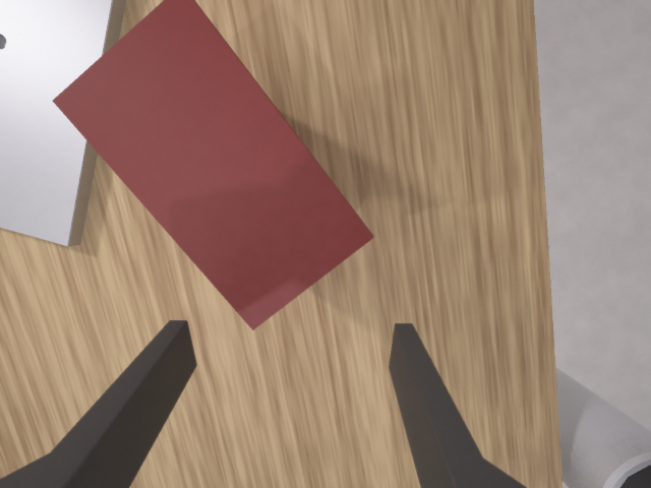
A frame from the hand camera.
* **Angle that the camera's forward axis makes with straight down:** 8°
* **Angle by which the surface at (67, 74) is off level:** 0°
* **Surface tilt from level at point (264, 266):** 0°
